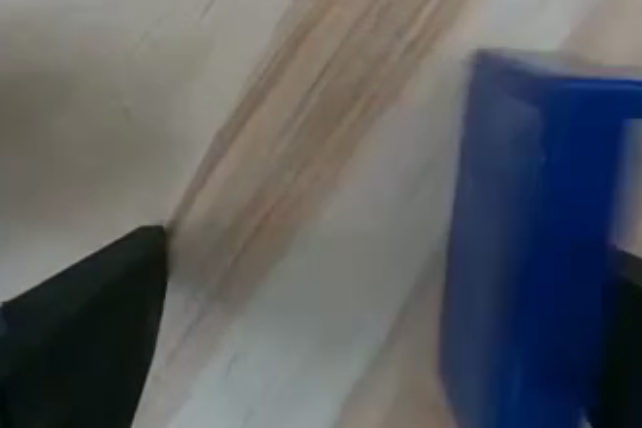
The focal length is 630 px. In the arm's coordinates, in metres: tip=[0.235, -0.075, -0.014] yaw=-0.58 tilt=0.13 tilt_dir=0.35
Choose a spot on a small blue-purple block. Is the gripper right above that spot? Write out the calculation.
Small blue-purple block: pixel (551, 141)
Where the gripper would land: (351, 243)
Gap right in the image ≈ 0.020 m
Gap up in the image ≈ 0.026 m
Image right, in the arm's axes = (cos(yaw), sin(yaw)) = (cos(-0.58), sin(-0.58)) = (0.836, -0.548)
Image up, in the arm's axes = (-sin(yaw), cos(yaw)) = (0.548, 0.836)
Move = gap right × image right + gap up × image up = 0.020 × (0.836, -0.548) + 0.026 × (0.548, 0.836) = (0.031, 0.011) m
New position = tip + move = (0.235, -0.075) + (0.031, 0.011) = (0.266, -0.064) m
Distance to move = √(0.031² + 0.011²) = 0.033 m
Lined up (within 0.02 m)? 0.033 ≥ 0.02, so no
